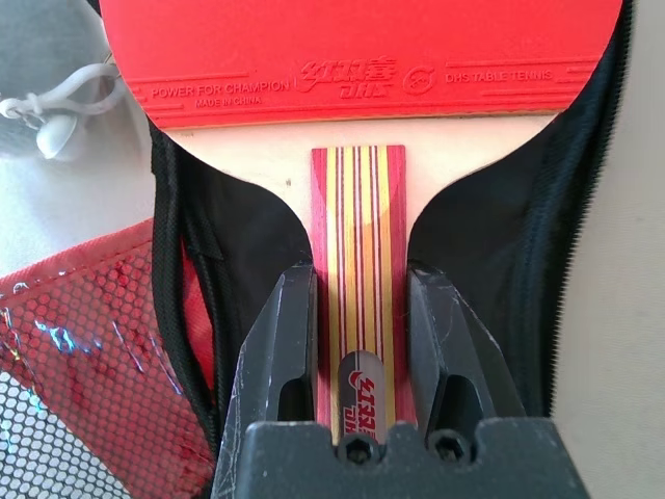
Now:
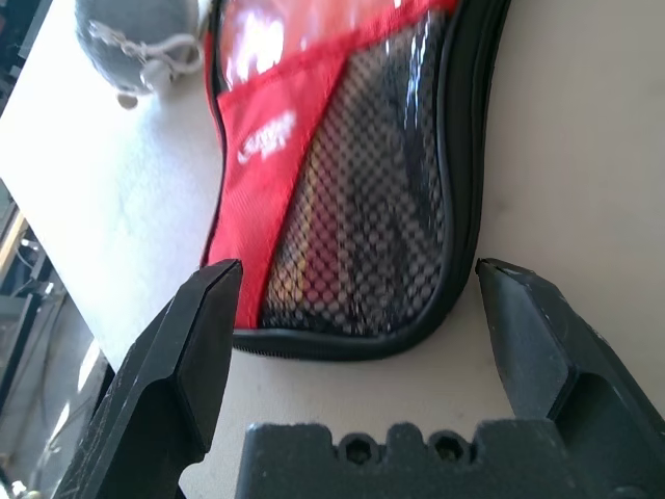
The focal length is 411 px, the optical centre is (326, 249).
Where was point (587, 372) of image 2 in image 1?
on the gripper
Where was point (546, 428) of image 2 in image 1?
on the gripper
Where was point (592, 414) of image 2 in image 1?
on the gripper
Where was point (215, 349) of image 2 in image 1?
on the gripper
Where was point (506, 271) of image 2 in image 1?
on the gripper
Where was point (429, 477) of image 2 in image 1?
on the gripper
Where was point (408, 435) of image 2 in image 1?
on the gripper
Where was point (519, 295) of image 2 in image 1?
on the gripper
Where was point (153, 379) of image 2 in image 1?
on the gripper
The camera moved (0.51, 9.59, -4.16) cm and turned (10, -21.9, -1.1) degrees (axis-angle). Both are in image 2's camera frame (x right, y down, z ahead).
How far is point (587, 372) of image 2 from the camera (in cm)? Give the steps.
Match in image 1: it moves with the camera, so can't triangulate
Estimated depth ≈ 7.3 cm
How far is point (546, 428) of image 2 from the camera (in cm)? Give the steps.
Match in image 1: it moves with the camera, so can't triangulate
Estimated depth ≈ 6.1 cm
